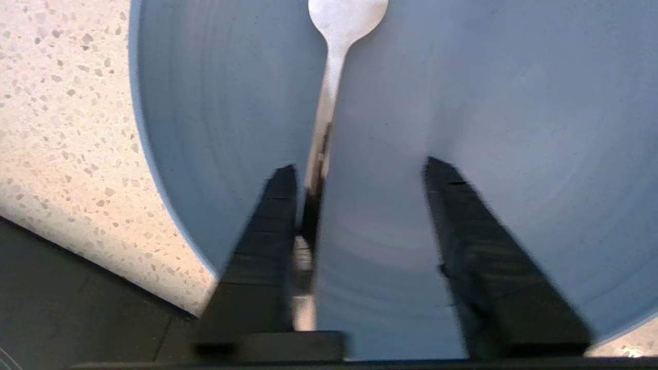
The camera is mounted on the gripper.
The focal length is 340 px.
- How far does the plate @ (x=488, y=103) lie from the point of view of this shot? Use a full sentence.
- In camera coordinates, the plate @ (x=488, y=103) has a depth of 12.3 cm.
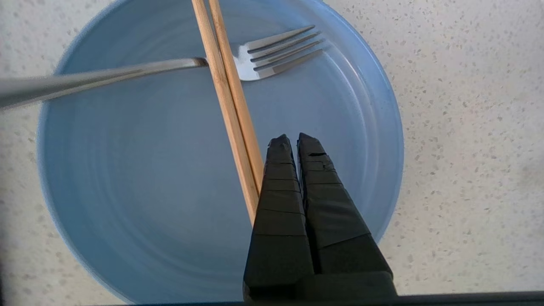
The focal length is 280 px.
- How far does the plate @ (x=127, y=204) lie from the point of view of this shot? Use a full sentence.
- In camera coordinates, the plate @ (x=127, y=204) has a depth of 16.6 cm.
